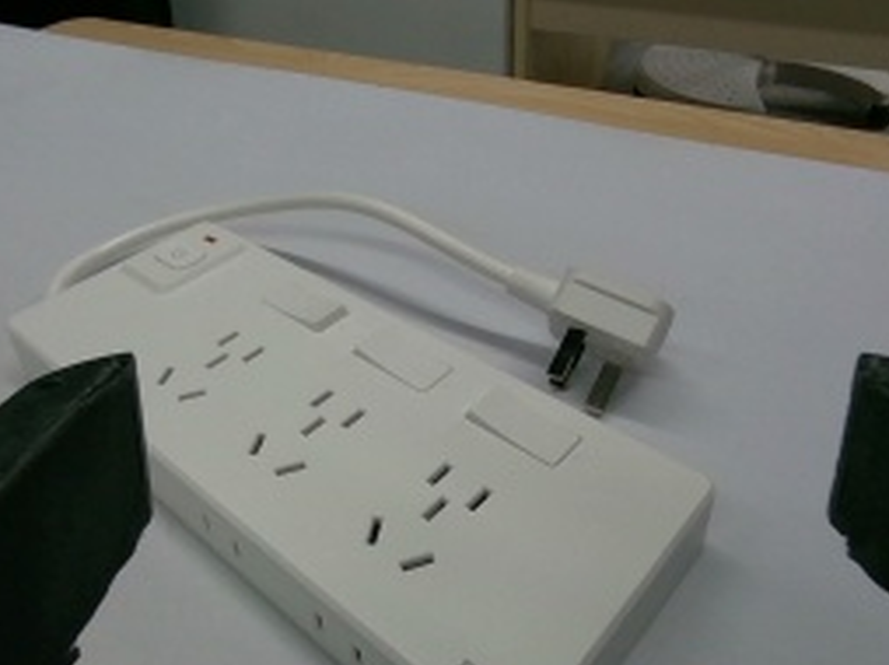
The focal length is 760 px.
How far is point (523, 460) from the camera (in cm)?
19.3
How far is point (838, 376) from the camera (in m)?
0.249
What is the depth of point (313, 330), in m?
0.240
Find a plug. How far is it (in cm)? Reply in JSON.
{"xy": [607, 316], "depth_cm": 22.8}
